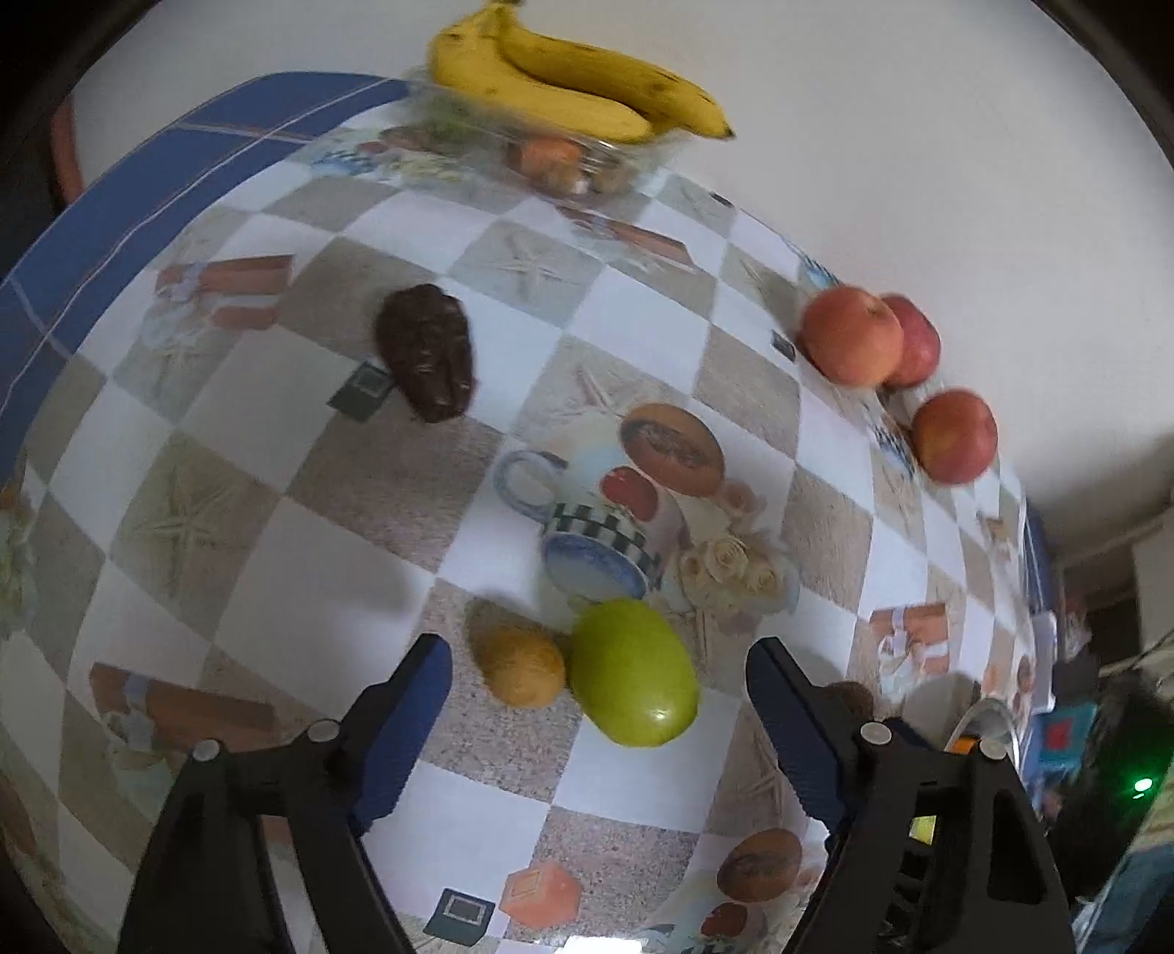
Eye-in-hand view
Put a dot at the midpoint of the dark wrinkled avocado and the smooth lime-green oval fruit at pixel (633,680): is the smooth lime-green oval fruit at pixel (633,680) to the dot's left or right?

right

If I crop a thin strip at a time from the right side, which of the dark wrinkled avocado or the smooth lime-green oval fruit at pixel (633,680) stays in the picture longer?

the dark wrinkled avocado

